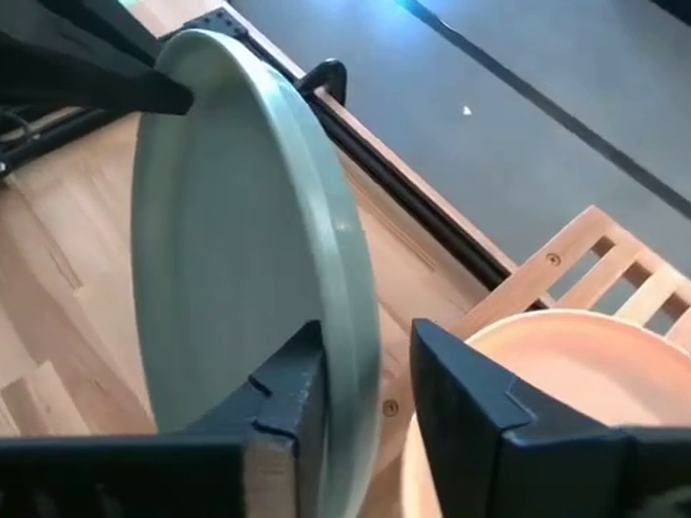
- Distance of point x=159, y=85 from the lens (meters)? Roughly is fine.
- It's roughly 0.17 m from the lens.
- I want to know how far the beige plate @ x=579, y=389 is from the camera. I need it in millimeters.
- 255 mm, roughly.
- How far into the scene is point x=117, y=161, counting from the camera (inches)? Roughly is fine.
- Its depth is about 20 in.
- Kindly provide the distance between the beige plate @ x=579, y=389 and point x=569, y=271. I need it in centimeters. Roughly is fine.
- It comes to 8 cm.
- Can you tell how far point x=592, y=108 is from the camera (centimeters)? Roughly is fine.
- Point x=592, y=108 sits about 190 cm away.
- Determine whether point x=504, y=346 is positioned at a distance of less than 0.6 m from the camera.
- Yes.
